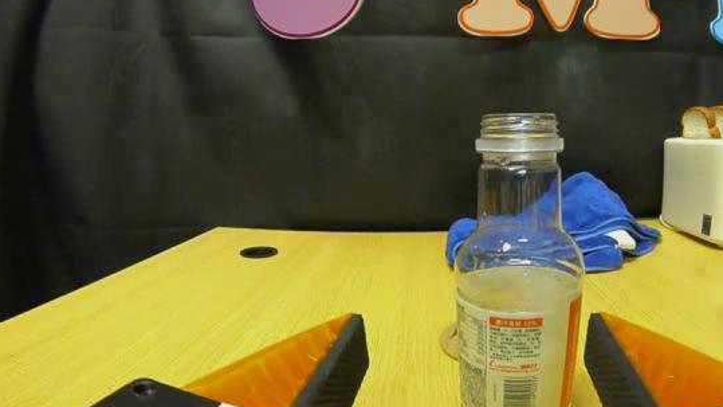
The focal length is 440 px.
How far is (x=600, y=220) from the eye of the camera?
0.466 meters

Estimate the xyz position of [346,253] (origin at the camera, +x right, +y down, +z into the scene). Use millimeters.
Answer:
(-23, 79, 603)

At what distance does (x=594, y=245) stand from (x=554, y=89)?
0.282 m

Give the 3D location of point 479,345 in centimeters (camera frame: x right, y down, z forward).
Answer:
(4.9, 7.6, 18.3)

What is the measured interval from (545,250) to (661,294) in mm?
279

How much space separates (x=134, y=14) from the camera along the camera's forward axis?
642 mm

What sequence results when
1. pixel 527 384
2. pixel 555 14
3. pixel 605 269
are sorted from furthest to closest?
pixel 555 14 → pixel 605 269 → pixel 527 384

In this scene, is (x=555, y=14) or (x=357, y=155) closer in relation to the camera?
(x=555, y=14)

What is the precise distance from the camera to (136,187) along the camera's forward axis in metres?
0.735

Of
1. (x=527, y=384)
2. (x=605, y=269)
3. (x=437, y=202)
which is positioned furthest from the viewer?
(x=437, y=202)

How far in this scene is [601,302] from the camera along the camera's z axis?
1.148ft

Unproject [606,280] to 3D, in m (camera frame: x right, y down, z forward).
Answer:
(0.252, 0.103, 0.399)

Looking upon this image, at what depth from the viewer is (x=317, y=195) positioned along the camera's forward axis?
0.699m

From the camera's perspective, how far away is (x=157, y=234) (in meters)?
0.760

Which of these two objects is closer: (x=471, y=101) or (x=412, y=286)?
(x=412, y=286)

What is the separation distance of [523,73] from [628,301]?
1.316ft

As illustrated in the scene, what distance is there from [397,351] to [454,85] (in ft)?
1.438

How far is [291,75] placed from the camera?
2.108 feet

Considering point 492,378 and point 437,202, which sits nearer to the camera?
point 492,378

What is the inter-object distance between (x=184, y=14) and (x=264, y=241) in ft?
1.476

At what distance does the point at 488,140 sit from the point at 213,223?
2.174 feet

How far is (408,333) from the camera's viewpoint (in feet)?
1.152

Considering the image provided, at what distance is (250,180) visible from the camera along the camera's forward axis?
0.713 meters
